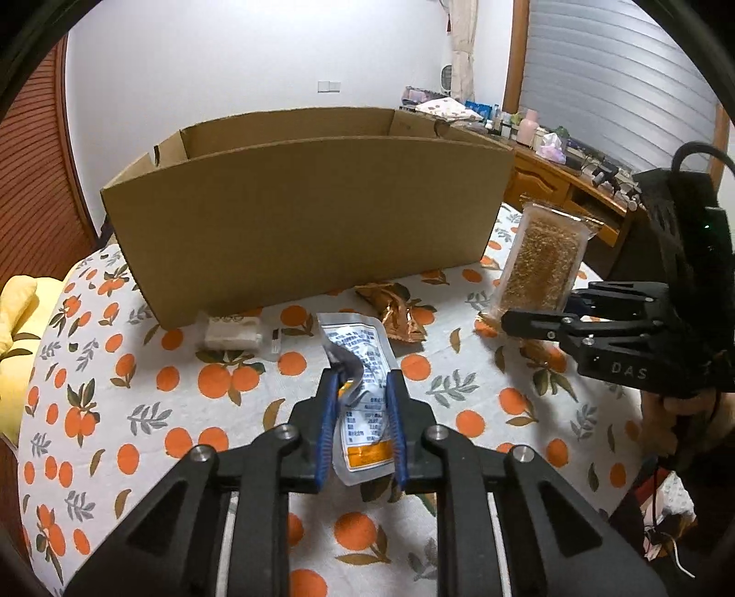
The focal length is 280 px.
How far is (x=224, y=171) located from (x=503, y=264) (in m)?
0.27

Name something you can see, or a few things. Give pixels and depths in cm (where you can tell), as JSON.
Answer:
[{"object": "yellow cloth", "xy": [14, 312]}, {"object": "open cardboard box", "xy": [313, 221], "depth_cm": 17.2}, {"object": "tablecloth", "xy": [138, 413], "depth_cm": 13.0}, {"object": "silver foil pouch", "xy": [368, 413], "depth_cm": 10.6}, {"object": "small white packet", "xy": [230, 333], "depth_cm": 17.1}, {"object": "copper foil wrapper", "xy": [400, 308], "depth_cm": 19.6}]

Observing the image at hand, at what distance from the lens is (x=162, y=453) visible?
0.384 ft

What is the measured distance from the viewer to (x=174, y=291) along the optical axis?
163mm

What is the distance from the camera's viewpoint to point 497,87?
137.9 centimetres

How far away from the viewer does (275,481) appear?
0.179 feet

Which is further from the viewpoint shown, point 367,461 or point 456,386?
point 456,386

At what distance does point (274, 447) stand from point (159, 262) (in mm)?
148

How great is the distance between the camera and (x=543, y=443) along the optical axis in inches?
5.49

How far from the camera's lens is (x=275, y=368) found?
0.562 ft

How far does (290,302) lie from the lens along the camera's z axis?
0.703 ft

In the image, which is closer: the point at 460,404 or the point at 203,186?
the point at 203,186

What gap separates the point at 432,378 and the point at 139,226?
0.21 m

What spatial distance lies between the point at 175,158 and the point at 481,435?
14.73 inches

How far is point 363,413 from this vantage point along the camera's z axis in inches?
4.17

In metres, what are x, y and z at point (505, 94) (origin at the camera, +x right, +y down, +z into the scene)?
(0.948, -1.436, 1.351)

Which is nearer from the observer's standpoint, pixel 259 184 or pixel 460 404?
pixel 259 184

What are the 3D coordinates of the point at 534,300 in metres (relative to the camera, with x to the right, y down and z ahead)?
(0.117, -0.004, 0.172)
